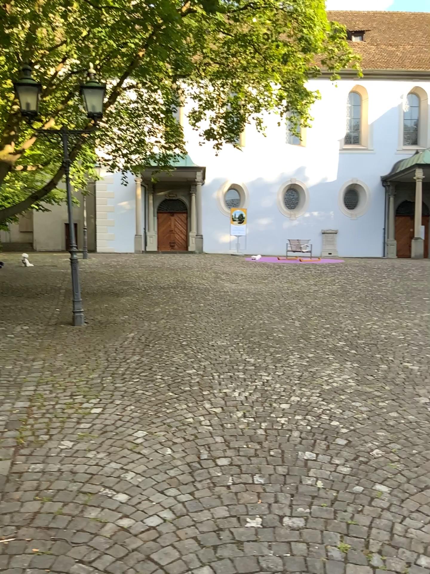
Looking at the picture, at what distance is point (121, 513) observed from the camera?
2.29 meters

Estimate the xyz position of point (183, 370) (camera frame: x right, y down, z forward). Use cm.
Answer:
(-30, 87, 465)

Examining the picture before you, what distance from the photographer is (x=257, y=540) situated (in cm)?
209

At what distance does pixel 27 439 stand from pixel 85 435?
0.37 metres

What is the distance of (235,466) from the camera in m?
2.73

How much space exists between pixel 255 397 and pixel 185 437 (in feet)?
3.01

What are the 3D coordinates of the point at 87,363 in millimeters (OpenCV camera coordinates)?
(-1302, 847, 4914)

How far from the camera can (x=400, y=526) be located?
7.10ft

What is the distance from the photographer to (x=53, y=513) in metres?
2.30

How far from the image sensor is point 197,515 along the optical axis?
2.27 meters

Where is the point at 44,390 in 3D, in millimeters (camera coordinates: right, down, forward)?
(-1451, 937, 4098)

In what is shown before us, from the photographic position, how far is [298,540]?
208 cm

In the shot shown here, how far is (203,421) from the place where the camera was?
11.1 feet

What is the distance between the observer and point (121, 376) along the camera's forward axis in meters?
4.47
